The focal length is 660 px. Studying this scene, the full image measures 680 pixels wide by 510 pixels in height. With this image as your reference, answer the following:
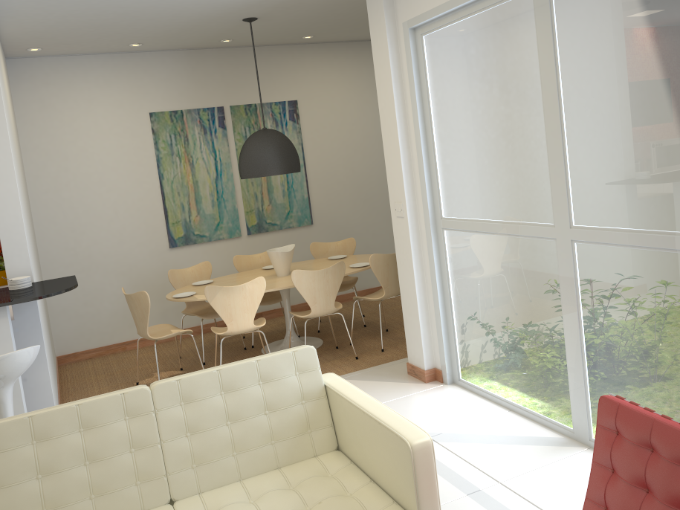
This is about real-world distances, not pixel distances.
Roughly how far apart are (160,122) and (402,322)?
3407 millimetres

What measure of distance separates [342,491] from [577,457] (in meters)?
1.60

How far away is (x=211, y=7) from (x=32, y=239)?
2507 millimetres

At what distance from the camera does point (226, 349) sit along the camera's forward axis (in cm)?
681

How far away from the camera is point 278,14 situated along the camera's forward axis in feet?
19.9

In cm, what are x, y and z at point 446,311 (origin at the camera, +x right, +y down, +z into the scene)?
(80, 42, 497)

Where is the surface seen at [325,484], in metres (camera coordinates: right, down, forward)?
(-0.06, 0.97, 2.84)

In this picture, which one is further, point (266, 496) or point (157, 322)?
point (157, 322)

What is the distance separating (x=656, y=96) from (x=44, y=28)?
16.0ft

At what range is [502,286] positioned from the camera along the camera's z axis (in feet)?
14.1

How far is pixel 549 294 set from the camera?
3.90m

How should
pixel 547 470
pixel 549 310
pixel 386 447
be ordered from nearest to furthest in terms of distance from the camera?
pixel 386 447
pixel 547 470
pixel 549 310

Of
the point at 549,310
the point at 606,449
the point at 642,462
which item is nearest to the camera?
the point at 642,462

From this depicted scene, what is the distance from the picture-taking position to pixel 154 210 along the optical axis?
7222mm

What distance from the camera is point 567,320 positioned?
3779mm

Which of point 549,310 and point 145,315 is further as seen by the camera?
point 145,315

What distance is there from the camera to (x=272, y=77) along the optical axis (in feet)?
25.0

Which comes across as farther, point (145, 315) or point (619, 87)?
point (145, 315)

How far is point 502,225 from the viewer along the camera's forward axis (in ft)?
13.6

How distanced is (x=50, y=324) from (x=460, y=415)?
446cm

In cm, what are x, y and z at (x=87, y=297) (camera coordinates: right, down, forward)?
(-269, 44, 703)

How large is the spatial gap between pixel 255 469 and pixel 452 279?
233 cm

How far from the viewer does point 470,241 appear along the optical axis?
454 cm
